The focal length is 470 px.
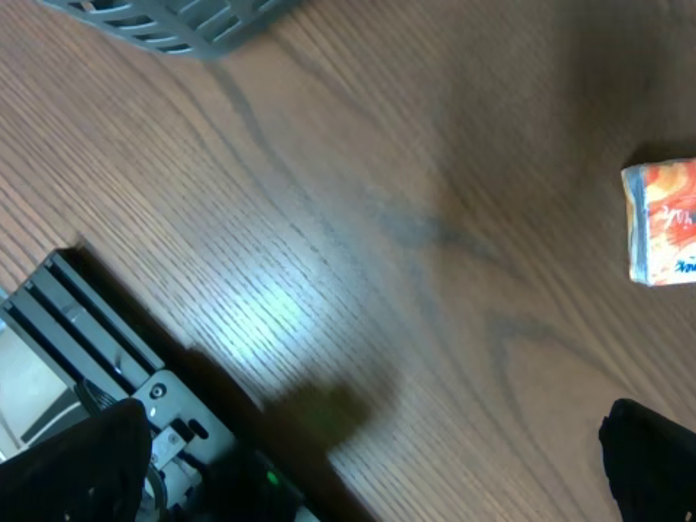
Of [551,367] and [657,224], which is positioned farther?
[551,367]

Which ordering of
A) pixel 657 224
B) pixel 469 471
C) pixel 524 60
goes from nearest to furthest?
pixel 657 224, pixel 524 60, pixel 469 471

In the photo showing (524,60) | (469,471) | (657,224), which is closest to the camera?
(657,224)

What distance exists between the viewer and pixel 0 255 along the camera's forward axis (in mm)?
340

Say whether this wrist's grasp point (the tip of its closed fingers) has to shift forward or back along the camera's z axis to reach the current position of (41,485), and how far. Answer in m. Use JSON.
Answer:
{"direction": "back", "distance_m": 0.027}

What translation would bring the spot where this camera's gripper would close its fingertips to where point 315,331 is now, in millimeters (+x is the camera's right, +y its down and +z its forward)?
(-26, 14, 225)

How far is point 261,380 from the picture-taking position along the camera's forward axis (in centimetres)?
32.7

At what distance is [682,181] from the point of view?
0.259 meters

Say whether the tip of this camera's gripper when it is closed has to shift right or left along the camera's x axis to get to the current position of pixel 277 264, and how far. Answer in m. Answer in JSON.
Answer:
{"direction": "left", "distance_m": 0.051}

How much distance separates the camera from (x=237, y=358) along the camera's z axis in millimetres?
328

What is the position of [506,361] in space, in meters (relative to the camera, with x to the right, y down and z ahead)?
(0.106, 0.067, 0.309)

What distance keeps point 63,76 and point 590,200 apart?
0.361m

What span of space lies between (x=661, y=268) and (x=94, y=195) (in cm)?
36.7

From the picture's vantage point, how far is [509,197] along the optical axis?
0.301 meters

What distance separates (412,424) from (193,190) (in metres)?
0.217

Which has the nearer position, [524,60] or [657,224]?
[657,224]

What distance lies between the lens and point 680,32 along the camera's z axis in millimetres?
284

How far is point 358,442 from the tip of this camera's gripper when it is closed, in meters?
0.246

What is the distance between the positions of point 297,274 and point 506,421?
17.2 cm

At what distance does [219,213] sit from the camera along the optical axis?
0.322m

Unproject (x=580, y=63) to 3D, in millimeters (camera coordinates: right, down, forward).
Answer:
(148, -126, 291)

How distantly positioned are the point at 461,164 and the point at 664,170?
0.117 meters

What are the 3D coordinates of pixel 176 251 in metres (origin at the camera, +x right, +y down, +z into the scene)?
(-0.117, -0.006, 0.327)

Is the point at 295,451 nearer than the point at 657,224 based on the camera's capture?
No

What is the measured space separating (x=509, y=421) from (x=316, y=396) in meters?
0.132

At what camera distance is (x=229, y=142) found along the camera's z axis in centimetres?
31.7

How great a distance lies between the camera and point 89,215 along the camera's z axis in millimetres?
331
